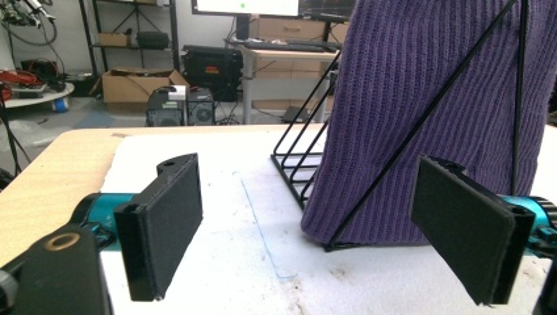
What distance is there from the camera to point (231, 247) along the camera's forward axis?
0.697 feet

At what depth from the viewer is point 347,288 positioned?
0.188 metres

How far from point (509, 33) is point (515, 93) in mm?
46

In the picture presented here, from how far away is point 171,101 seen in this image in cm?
149.8

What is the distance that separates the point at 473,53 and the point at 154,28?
3.255m

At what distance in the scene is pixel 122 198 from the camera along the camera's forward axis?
80 millimetres

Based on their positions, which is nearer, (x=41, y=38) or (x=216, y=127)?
(x=216, y=127)

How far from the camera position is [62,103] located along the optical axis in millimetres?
2295

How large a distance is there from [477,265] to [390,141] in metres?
0.130

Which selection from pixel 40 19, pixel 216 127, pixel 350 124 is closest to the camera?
pixel 350 124

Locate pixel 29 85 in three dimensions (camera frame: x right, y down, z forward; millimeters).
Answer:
(-1891, -542, 2147)

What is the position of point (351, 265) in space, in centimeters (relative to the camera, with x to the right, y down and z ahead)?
(5.2, 7.8, 20.5)

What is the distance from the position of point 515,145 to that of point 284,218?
0.193 metres

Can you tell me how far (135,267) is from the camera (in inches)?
2.66

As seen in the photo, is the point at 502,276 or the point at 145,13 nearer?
the point at 502,276

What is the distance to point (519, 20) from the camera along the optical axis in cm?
17.9

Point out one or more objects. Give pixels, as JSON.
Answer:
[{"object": "black wire rack", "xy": [296, 163]}]

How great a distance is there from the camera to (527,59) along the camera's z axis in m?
0.196
